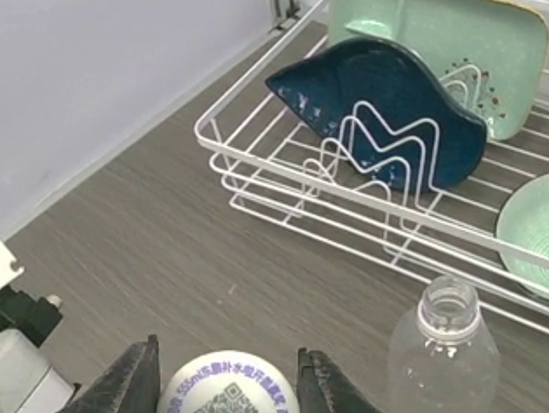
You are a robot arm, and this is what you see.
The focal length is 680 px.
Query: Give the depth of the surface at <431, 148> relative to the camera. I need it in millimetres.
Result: I'd say 620 millimetres.
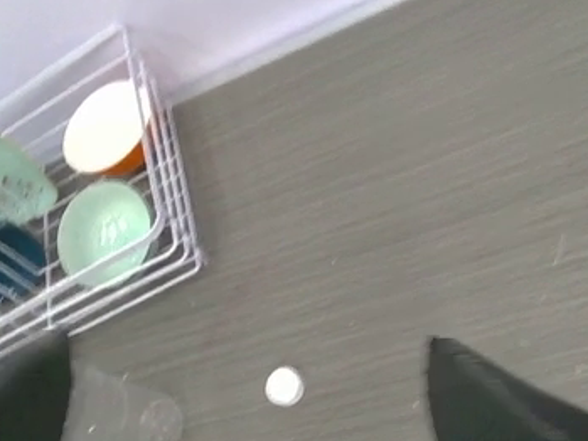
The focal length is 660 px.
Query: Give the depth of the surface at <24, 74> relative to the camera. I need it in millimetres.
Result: I'd say 783 millimetres.
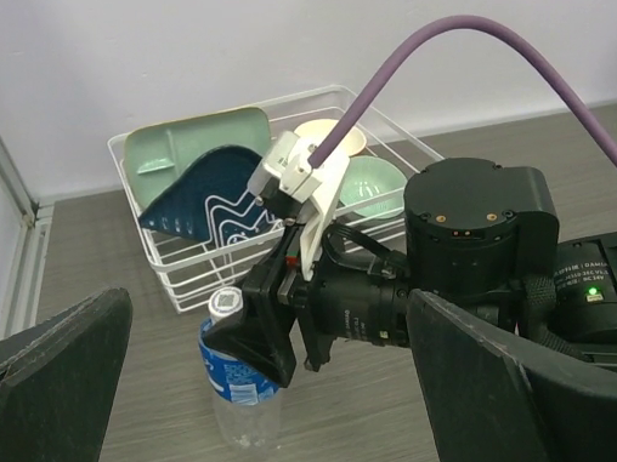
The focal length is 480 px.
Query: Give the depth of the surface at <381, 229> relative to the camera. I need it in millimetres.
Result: I'd say 671 millimetres.
